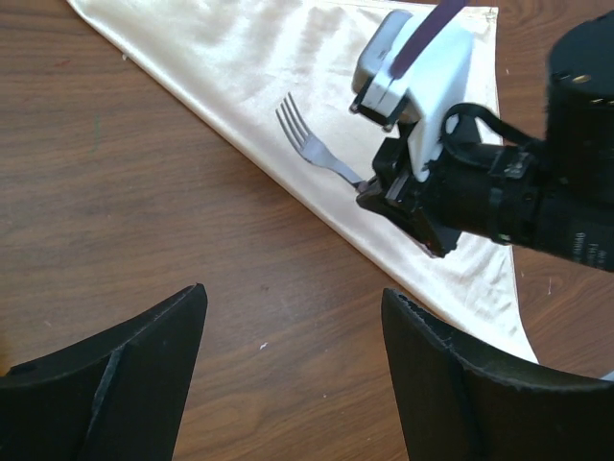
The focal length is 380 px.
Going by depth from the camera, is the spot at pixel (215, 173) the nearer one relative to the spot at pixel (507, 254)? Yes.
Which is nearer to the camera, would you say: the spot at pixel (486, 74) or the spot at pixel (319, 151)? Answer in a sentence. The spot at pixel (319, 151) is closer.
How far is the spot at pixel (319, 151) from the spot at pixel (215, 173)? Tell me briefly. About 9.6 centimeters, straight-line.
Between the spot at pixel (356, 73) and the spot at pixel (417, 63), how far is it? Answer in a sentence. That's roughly 2.9 centimeters.
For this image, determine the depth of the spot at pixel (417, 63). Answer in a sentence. The camera is 17.5 centimeters from the spot at pixel (417, 63).
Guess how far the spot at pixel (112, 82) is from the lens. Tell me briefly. 29.3 centimeters or so.
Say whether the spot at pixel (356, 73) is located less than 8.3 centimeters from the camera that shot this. No.
